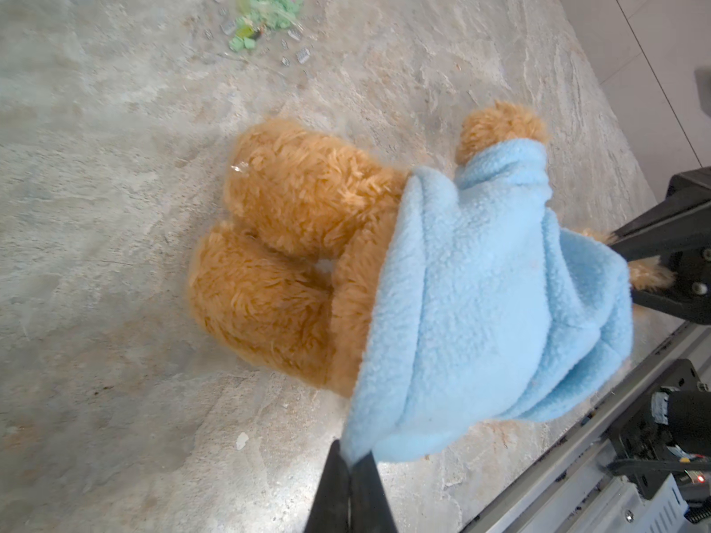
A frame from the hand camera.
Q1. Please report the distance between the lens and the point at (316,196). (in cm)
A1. 11 cm.

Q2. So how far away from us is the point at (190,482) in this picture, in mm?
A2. 168 mm.

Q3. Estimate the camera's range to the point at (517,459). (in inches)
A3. 10 in.

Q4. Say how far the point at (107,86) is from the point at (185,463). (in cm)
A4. 25 cm.

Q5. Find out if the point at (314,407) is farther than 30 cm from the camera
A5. No.

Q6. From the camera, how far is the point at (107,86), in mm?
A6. 215 mm.

